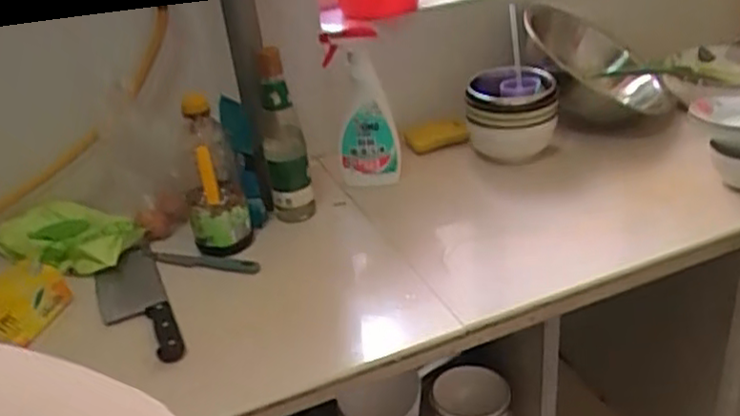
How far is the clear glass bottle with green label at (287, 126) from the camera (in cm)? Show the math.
Edge pixels: (268, 46), (297, 222)
Physical size ≈ 25.4 cm
Apparent size = √((297 - 268)² + (222 - 46)²) = 178 px
Focal length ≈ 700 px
Depth = focal length × physical size / apparent size = 700 × 25.4 / 178 = 99.9 cm
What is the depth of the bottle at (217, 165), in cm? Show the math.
Edge pixels: (194, 93), (227, 255)
Physical size ≈ 23.0 cm
Apparent size = √((227 - 194)² + (255 - 93)²) = 165 px
Depth = focal length × physical size / apparent size = 700 × 23.0 / 165 = 97.6 cm
